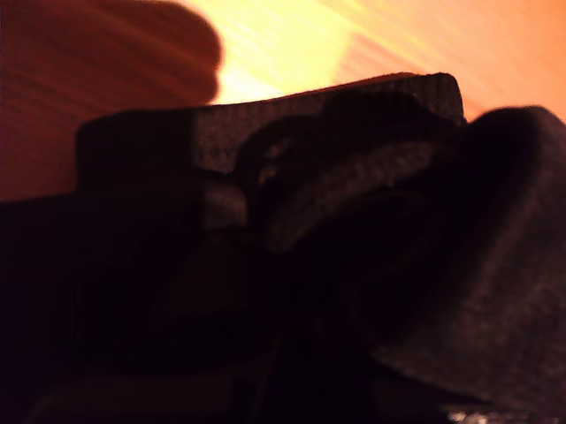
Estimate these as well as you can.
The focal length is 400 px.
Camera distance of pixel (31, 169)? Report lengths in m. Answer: 0.120
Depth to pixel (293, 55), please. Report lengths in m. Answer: 0.135
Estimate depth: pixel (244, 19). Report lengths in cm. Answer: 12.8
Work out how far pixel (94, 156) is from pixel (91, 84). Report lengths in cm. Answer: 2.1
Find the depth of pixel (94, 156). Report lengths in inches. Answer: 4.8
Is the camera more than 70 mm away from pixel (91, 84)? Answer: yes
